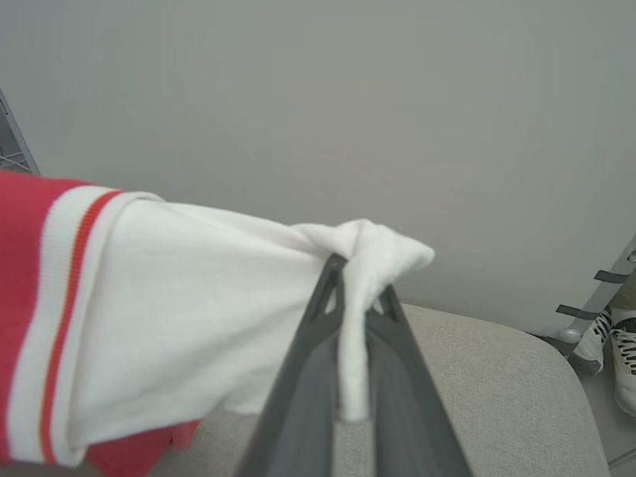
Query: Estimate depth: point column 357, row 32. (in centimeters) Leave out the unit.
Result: 48.9
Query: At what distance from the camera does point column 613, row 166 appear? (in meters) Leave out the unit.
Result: 0.477
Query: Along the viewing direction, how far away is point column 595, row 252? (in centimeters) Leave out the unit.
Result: 56.2
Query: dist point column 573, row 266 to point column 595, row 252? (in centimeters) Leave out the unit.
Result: 4.1
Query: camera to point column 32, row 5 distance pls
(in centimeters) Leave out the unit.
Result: 63.3
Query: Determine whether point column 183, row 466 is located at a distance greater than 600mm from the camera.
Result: No.
